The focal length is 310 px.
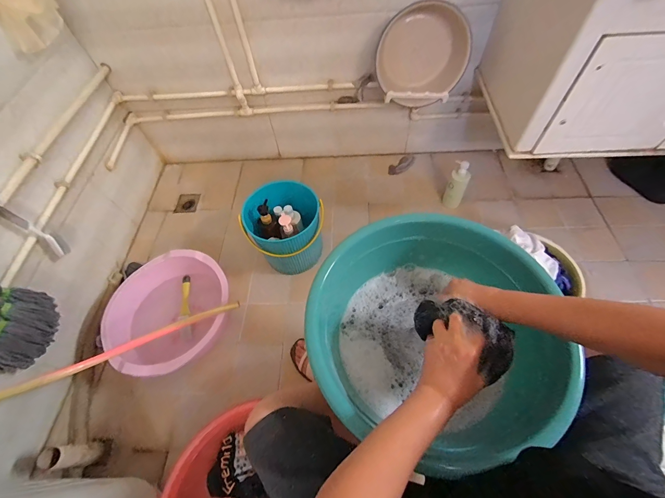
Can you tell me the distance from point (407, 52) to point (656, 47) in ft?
2.14

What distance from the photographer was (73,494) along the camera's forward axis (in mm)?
577

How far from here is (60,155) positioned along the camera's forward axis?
0.99 meters

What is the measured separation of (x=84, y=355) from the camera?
102.9 centimetres

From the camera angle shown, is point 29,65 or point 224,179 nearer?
point 29,65

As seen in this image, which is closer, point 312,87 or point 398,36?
point 398,36

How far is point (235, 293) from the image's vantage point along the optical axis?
111.2cm

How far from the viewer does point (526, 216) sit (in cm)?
126.6

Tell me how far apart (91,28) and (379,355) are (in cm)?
138.9

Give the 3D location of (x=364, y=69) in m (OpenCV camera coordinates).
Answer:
(0.115, -0.656, 1.115)

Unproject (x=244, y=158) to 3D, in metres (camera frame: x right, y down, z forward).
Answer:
(-0.445, -0.458, 1.550)

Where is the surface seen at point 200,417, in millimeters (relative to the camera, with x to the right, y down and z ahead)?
(-417, 535, 970)

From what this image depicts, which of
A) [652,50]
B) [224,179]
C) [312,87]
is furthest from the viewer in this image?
[224,179]

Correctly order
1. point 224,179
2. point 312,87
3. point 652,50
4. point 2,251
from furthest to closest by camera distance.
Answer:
1. point 224,179
2. point 312,87
3. point 2,251
4. point 652,50

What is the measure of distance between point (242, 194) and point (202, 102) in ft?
1.35

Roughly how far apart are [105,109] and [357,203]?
3.509ft

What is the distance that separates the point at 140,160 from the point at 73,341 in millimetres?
795

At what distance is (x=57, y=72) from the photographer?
0.97 m

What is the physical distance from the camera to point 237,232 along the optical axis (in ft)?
3.87

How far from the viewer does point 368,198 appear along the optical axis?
4.572 feet

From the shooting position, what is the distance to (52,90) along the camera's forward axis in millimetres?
963

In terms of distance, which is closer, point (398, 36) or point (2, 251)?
point (2, 251)

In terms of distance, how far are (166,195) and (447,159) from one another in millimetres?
1345
